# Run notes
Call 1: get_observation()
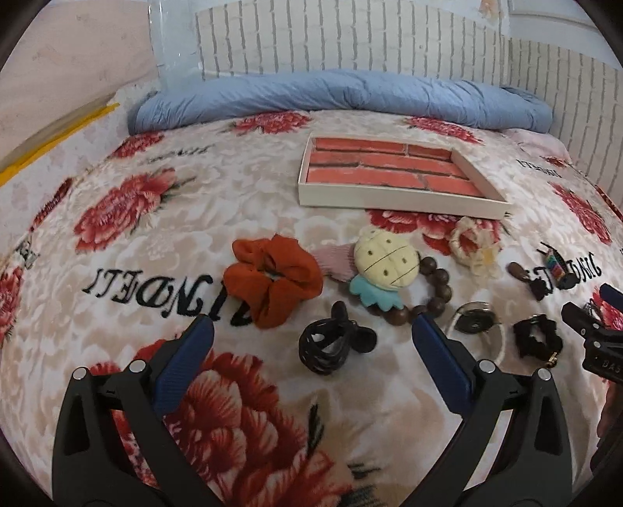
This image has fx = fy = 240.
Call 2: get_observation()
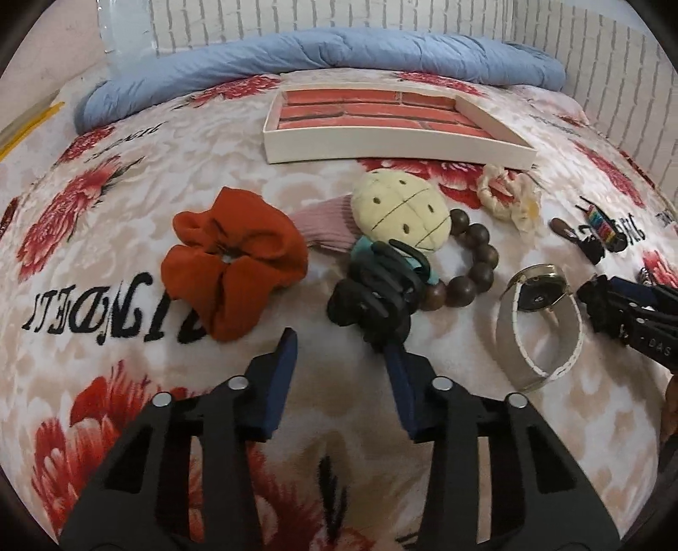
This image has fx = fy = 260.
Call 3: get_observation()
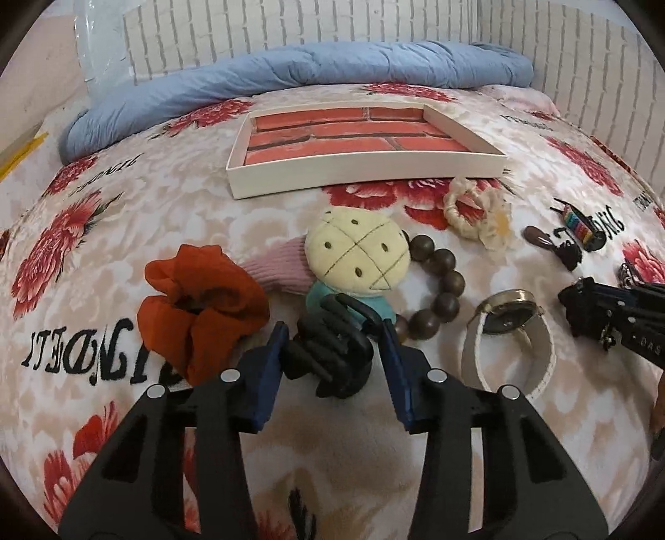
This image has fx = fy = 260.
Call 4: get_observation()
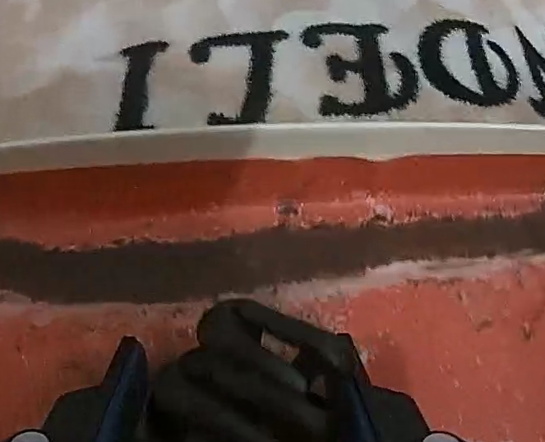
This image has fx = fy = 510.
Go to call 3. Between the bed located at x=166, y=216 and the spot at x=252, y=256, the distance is 13.2 cm.
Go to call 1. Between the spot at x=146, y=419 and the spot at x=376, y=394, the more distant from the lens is the spot at x=376, y=394.
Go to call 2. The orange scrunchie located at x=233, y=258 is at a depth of 13.9 cm.
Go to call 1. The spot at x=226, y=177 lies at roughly 40.2 cm from the camera.
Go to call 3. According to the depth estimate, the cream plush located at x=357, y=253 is 13.3 cm from the camera.
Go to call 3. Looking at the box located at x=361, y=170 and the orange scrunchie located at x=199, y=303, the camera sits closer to the orange scrunchie.
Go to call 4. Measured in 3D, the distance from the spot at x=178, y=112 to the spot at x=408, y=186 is 8.0 cm.
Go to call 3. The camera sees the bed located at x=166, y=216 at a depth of 23.2 cm.
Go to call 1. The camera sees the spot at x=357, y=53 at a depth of 92.2 cm.
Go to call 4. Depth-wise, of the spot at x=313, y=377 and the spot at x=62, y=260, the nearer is the spot at x=313, y=377.
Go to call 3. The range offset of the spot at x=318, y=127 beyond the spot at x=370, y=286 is 24.2 cm.
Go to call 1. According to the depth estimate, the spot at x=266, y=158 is 45.3 cm from the camera.
